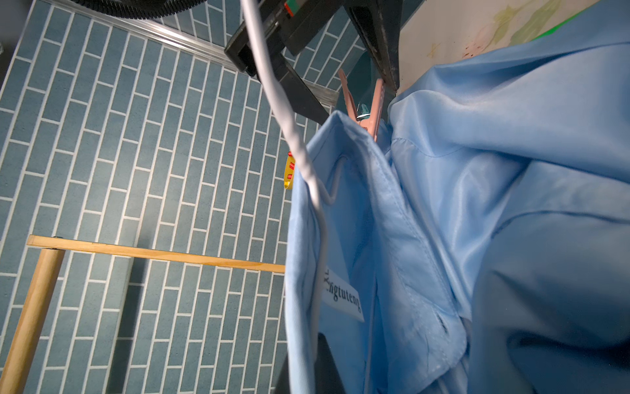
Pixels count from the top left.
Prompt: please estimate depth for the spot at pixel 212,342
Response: roughly 597 mm

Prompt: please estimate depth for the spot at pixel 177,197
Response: roughly 607 mm

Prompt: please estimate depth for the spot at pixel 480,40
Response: roughly 294 mm

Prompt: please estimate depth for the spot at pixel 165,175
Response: roughly 602 mm

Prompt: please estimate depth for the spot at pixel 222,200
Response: roughly 650 mm

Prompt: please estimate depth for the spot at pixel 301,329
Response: roughly 73 mm

